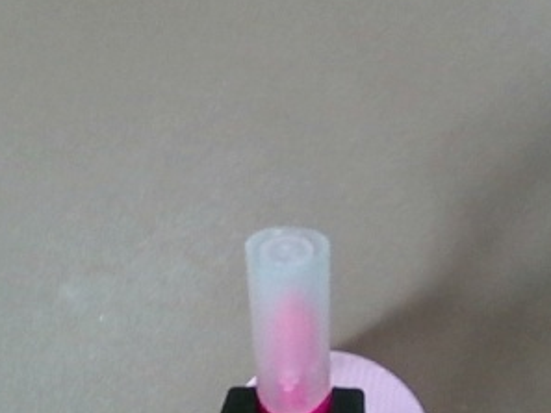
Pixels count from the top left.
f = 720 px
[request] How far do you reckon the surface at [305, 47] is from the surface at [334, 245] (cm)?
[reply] 7.7
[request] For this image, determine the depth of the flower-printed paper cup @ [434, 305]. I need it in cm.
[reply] no flower-printed paper cup in view
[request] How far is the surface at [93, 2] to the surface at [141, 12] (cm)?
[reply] 2.0
